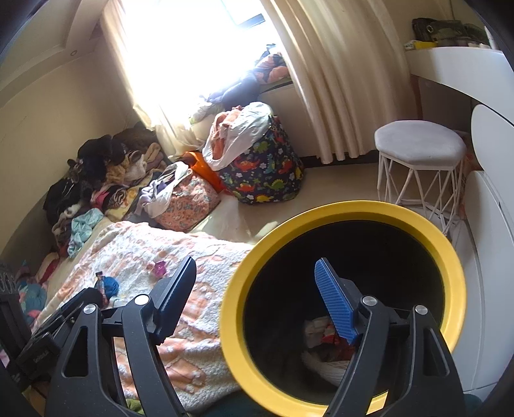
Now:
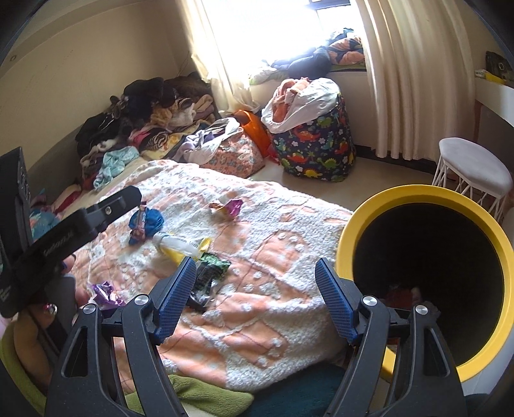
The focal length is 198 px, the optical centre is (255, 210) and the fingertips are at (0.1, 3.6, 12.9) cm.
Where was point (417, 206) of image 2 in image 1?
[326, 227]
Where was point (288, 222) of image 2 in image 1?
[200, 274]
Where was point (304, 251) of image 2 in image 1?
[211, 298]
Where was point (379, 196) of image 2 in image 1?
[273, 232]
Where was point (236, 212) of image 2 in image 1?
[161, 272]
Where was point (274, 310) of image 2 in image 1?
[188, 350]
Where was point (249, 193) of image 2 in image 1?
[175, 251]
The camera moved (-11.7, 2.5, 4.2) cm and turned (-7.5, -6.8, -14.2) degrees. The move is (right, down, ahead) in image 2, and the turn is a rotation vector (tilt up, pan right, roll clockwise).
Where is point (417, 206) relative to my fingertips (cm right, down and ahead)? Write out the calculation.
Same point in image 1: (326, 227)
Lens distortion: too large to triangulate
Depth by eye ≈ 21.7 cm
Right of the camera ≈ 23.6 cm
Down from the camera ≈ -0.6 cm
Offset = (right, down, depth) - fingertips = (23.6, -0.6, 21.7) - (0.1, 3.6, 12.9) = (23.5, -4.2, 8.8) cm
Between the fingers? no
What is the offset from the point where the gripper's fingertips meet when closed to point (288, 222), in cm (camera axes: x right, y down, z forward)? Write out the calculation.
Same point in image 1: (200, 274)
Lens distortion: too large to triangulate
Depth by eye ≈ 27.5 cm
Right of the camera = (x - centre x) × depth / focal length = (288 - 255) × 27.5 / 198 = 4.6 cm
Down from the camera = (y - centre y) × depth / focal length = (222 - 210) × 27.5 / 198 = 1.7 cm
Offset = (right, down, depth) - fingertips = (4.6, 1.7, 27.5) - (0.1, 3.6, 12.9) = (4.5, -1.9, 14.6) cm
Between the fingers? no
